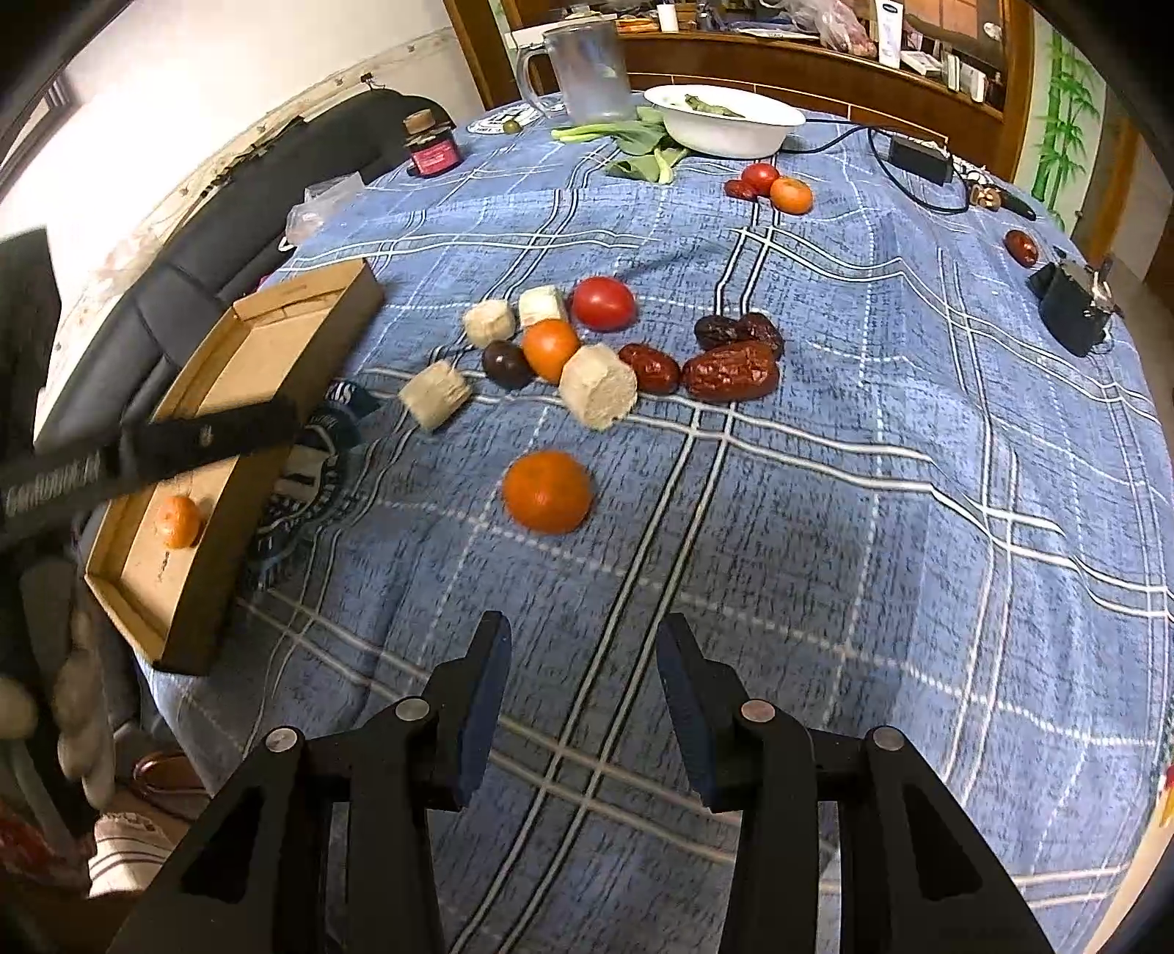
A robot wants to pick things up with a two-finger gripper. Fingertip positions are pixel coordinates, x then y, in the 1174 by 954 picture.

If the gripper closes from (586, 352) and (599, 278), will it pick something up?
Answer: Yes

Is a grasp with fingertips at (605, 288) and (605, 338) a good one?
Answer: Yes

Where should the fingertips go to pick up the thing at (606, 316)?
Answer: [[550, 317], [662, 309]]

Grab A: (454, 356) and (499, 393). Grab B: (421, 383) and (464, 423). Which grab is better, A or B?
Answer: B

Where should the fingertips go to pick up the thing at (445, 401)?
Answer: [[398, 443], [480, 363]]

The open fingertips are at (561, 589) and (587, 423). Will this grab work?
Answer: No

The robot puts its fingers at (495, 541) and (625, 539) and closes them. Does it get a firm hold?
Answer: No

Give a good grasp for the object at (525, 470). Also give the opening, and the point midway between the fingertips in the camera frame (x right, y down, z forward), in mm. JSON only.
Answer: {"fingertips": [[492, 532], [609, 463]], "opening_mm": 56, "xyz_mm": [-12, -4, 184]}

